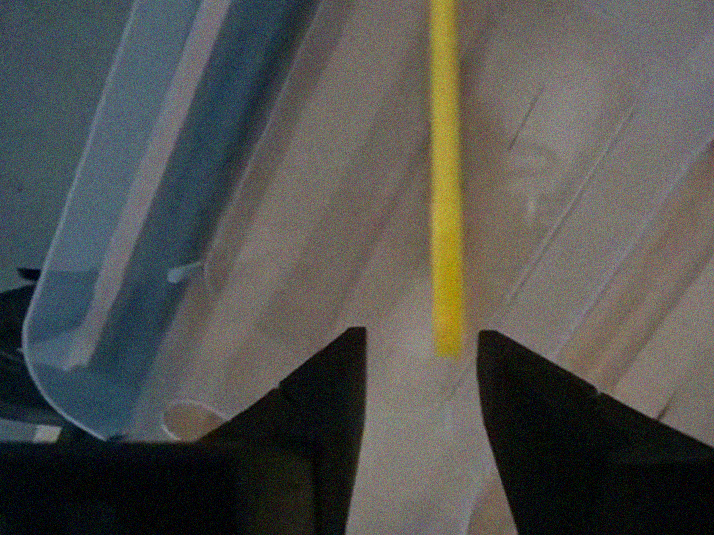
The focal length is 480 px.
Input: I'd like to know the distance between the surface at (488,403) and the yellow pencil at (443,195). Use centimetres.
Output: 9.9 centimeters
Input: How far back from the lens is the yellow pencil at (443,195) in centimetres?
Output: 18.0 centimeters
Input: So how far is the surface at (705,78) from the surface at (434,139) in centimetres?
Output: 9.6 centimeters
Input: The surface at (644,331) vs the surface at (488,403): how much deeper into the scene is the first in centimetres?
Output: 8.2 centimeters
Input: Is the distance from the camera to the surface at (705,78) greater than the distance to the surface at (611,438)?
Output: yes
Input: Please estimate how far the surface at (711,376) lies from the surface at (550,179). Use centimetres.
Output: 10.1 centimeters
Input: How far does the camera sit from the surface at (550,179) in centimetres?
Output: 17.5 centimeters
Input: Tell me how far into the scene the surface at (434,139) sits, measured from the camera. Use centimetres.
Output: 17.7 centimeters
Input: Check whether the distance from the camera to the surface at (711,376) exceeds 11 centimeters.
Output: yes
